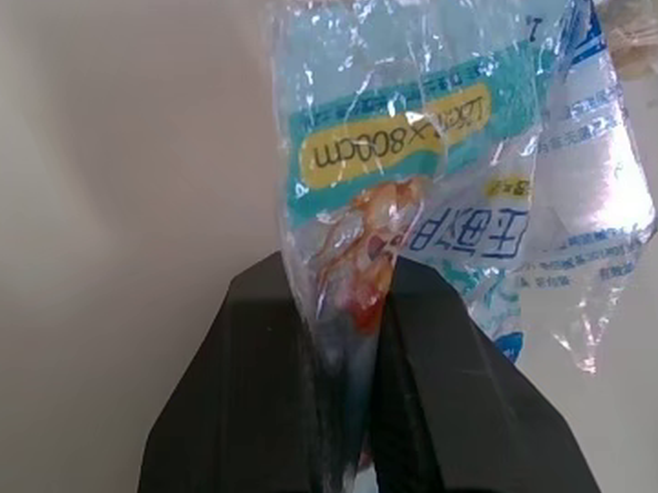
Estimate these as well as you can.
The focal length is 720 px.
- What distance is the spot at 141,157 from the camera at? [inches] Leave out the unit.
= 3.4
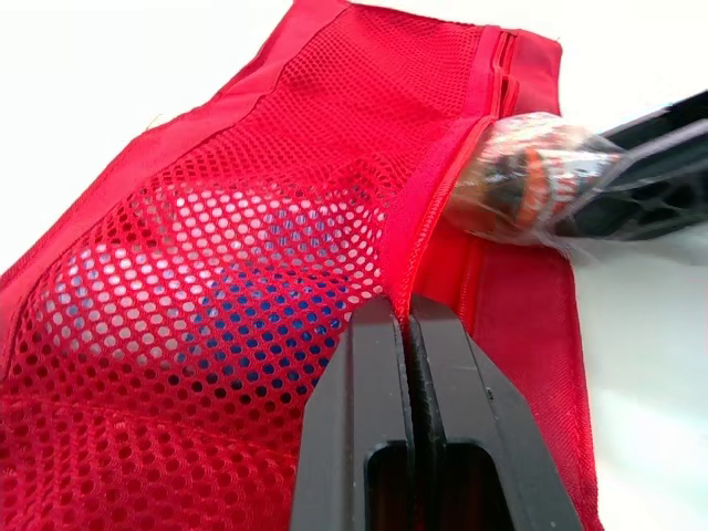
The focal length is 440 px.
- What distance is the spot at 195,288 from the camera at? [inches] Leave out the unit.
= 4.1
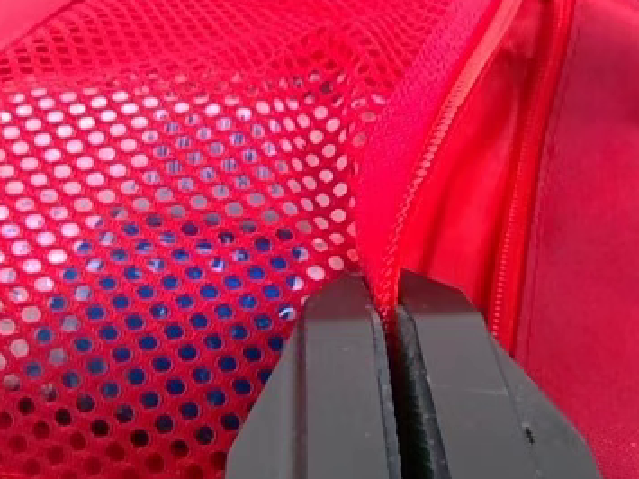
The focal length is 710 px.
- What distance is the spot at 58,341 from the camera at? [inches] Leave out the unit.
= 3.8
